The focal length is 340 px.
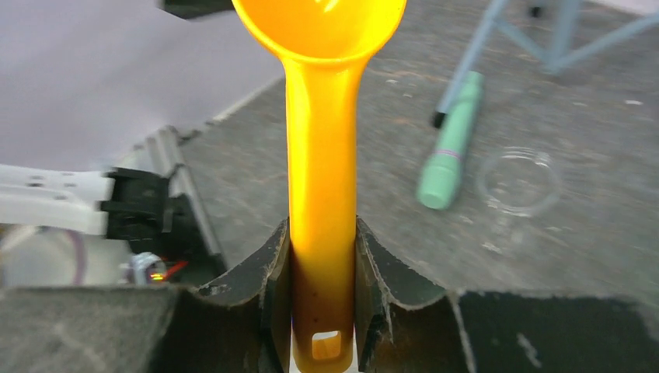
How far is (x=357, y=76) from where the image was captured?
4.21 inches

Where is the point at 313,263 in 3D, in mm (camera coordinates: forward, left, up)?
(113, 5, -26)

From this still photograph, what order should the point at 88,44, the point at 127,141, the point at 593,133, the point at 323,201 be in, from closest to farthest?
the point at 323,201, the point at 593,133, the point at 88,44, the point at 127,141

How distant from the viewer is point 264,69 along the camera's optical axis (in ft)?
2.40

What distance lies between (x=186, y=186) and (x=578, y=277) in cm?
56.6

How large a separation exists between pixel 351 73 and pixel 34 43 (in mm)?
640

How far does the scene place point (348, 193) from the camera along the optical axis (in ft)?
0.37

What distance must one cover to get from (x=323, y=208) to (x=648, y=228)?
0.40 metres

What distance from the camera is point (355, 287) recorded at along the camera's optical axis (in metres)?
0.11

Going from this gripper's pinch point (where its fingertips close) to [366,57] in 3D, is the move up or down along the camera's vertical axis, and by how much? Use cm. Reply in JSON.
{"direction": "up", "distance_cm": 5.7}

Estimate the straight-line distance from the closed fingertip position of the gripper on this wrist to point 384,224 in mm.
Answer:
293

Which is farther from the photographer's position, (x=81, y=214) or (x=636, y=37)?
(x=636, y=37)

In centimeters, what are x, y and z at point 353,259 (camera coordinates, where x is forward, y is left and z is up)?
(11.7, -0.9, -2.5)

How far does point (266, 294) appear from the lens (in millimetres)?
71

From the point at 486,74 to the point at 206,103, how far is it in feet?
1.79

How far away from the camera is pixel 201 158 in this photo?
61.6cm

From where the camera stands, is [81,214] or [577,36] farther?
[577,36]

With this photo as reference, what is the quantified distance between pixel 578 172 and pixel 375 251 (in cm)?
40.4

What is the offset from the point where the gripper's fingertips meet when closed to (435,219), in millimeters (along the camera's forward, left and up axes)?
(265, -135, -23)

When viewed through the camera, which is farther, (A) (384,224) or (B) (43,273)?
(B) (43,273)

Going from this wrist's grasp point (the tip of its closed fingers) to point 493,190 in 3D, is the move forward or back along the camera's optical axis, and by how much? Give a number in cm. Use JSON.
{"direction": "forward", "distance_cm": 26.2}

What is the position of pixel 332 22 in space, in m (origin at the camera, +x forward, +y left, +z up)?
(0.108, -0.001, 0.053)

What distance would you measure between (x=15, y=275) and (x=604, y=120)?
947mm

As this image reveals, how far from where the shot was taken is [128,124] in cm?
66.2

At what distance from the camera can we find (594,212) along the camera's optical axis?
1.192ft

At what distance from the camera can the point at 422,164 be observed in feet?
1.52

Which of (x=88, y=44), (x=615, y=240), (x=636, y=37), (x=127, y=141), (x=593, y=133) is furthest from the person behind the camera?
(x=127, y=141)
